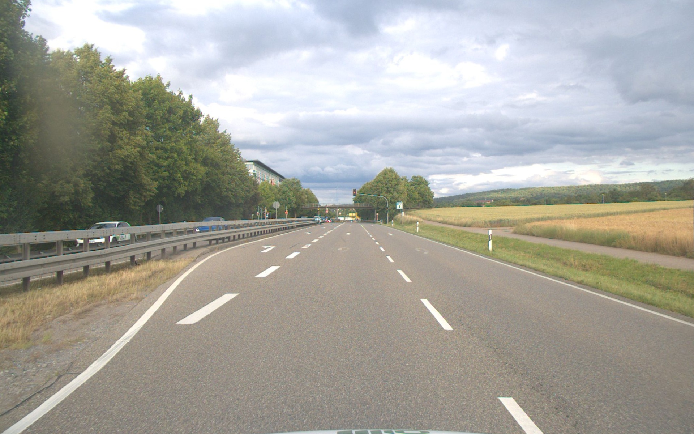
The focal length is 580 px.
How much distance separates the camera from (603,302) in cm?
1045

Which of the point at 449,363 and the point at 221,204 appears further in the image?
the point at 221,204

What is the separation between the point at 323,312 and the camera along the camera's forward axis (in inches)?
363

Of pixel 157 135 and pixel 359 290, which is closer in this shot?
pixel 359 290

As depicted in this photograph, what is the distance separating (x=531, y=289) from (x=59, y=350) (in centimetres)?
913

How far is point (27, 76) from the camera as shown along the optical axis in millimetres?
25475

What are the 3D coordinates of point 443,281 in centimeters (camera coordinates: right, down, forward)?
(215, 152, 1377)

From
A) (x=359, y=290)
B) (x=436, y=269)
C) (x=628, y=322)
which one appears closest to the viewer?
(x=628, y=322)

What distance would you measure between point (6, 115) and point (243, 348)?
22.5 meters

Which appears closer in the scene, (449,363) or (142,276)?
(449,363)

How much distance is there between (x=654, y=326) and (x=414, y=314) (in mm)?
3420

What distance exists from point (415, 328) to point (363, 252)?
1648 cm

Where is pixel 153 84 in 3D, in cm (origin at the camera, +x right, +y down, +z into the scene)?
(-1768, -1093, 5184)

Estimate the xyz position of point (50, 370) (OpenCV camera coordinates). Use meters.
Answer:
(-3.07, 1.52, 5.93)

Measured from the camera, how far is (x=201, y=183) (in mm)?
62059

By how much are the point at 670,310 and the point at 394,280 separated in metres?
5.93

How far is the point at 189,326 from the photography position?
26.2 ft

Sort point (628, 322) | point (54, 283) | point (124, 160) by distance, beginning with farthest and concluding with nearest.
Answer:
point (124, 160), point (54, 283), point (628, 322)

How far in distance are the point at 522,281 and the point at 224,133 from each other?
68977mm

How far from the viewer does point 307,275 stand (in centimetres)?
1495

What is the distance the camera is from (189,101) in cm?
5667

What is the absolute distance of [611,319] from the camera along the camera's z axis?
8.78m

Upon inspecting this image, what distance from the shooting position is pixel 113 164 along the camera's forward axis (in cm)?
4064
